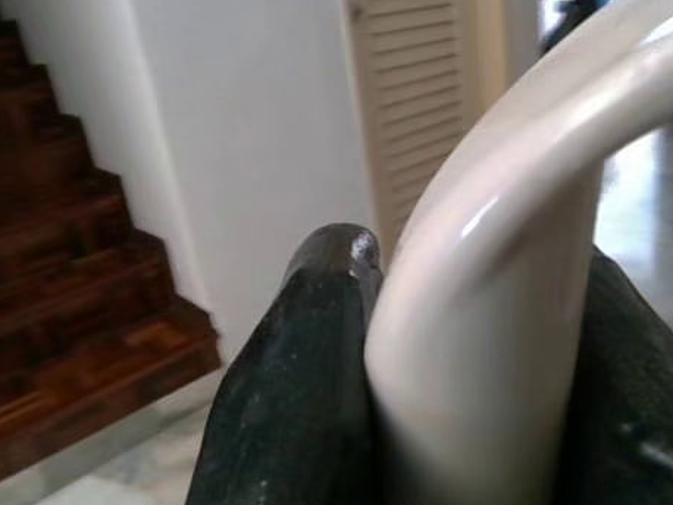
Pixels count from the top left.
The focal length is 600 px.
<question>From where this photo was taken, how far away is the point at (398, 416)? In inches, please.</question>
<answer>2.3</answer>
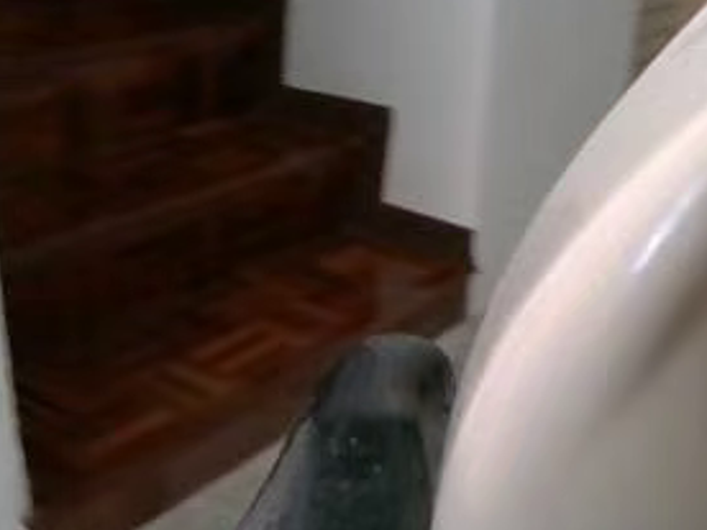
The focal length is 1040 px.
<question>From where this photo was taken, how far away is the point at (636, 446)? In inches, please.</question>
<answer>2.1</answer>
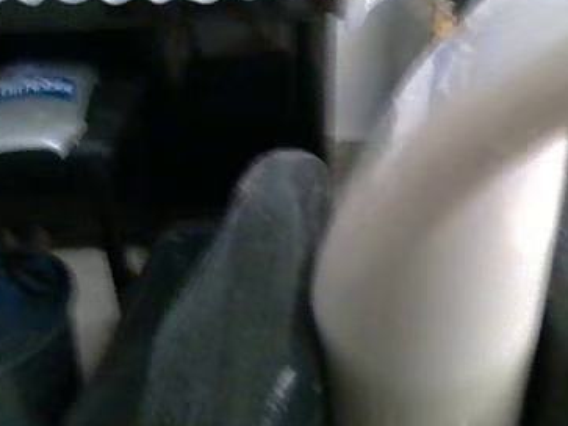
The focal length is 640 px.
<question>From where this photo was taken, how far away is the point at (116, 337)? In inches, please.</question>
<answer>35.1</answer>
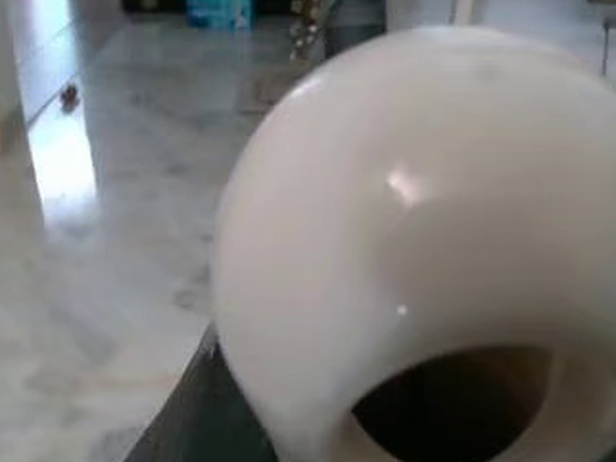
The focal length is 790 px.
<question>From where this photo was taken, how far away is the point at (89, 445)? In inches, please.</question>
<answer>42.6</answer>
